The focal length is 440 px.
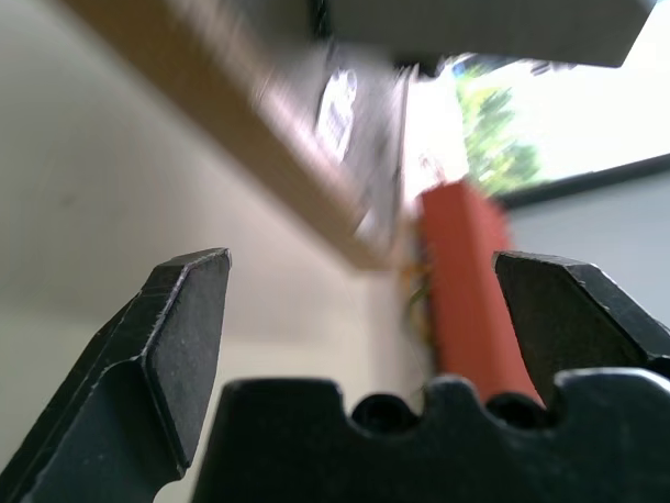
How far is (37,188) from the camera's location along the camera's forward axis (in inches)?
5.00

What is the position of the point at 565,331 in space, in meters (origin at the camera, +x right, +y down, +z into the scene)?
(0.040, 0.014, 0.074)

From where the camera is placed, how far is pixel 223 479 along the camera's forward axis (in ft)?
0.137

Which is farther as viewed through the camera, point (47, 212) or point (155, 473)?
point (47, 212)

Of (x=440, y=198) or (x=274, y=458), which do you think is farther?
(x=440, y=198)

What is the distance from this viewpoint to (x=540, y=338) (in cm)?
8.3

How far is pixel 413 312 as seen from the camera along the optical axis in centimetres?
40.4

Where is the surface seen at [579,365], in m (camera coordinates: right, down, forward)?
(0.040, 0.019, 0.070)

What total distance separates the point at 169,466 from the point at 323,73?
12.4cm

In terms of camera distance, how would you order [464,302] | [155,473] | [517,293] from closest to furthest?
[155,473] < [517,293] < [464,302]

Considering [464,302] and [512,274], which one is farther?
[464,302]

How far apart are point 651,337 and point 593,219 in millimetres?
839

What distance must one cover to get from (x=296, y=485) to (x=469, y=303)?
0.353m

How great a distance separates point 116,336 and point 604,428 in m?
0.063

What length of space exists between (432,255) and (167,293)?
35.3 cm

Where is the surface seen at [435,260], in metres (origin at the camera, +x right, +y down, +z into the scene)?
(0.093, 0.009, 0.401)

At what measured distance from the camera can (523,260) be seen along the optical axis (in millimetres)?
92

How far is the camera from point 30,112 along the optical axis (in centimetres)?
13.1

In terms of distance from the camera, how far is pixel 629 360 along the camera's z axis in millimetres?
60

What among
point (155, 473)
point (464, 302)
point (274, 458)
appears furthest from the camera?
point (464, 302)

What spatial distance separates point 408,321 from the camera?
0.399 m

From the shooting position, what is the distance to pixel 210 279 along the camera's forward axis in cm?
9.1

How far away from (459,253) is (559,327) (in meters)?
0.326
